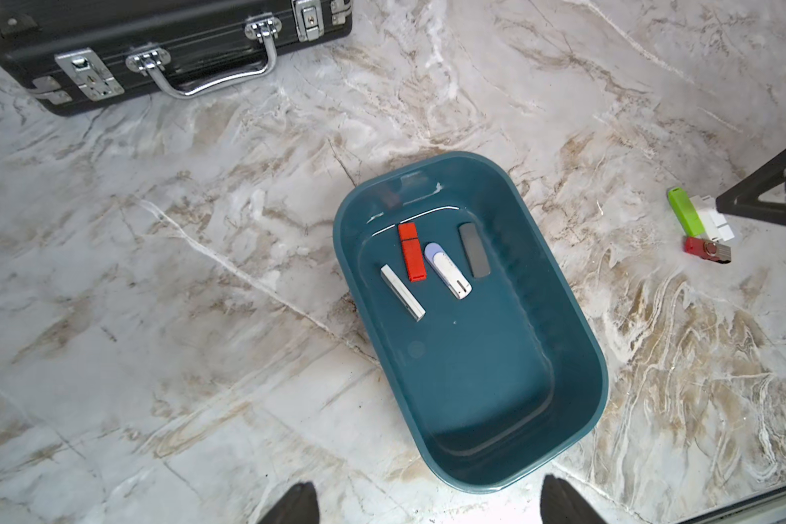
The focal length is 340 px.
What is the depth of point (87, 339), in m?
0.272
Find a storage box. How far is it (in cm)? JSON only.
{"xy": [471, 369], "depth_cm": 31.3}
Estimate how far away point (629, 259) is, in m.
0.373
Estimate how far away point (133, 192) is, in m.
0.303
